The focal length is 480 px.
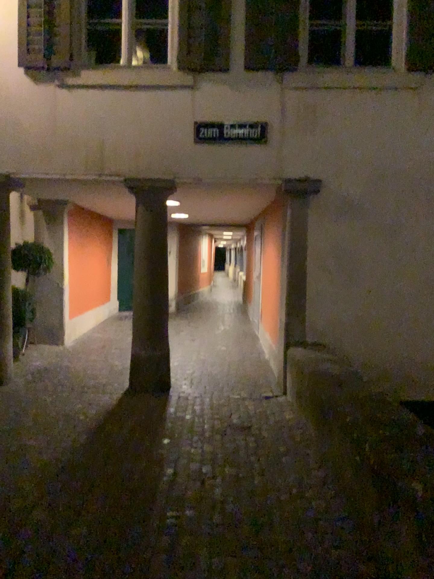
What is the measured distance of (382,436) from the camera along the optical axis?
2.61 metres

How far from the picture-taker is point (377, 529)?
2.44 m

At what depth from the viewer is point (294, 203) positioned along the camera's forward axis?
492 centimetres

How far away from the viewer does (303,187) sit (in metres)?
4.91

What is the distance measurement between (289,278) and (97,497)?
9.41 feet

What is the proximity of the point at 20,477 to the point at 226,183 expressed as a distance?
3.28m

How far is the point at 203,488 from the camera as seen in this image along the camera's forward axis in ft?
10.3

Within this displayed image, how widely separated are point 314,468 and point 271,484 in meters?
0.38

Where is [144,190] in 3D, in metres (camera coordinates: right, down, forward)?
(-0.74, -0.96, 4.94)

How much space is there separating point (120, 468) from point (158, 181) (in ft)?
9.28

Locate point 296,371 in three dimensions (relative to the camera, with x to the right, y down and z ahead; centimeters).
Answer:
(78, 86, 467)

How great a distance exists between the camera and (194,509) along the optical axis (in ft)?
9.45

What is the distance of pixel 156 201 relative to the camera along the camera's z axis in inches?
195

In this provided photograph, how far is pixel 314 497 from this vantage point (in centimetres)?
306

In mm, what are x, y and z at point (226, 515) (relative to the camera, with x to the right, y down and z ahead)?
(59, 1375, 2824)

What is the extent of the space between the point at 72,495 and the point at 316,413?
1763mm

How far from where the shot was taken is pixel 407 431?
8.38ft
